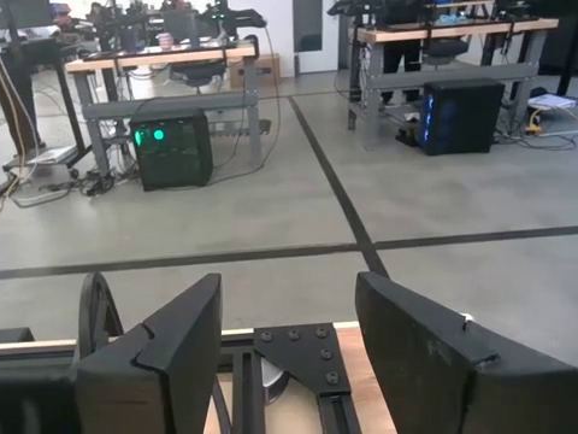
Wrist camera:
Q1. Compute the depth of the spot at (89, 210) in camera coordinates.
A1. Estimated at 2.29m.

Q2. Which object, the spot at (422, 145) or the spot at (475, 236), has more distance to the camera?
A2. I think the spot at (422, 145).

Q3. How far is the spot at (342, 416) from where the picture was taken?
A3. Its depth is about 0.26m.

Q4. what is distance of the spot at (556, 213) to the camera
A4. Depth: 2.19m.

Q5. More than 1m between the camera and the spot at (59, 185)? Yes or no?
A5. yes

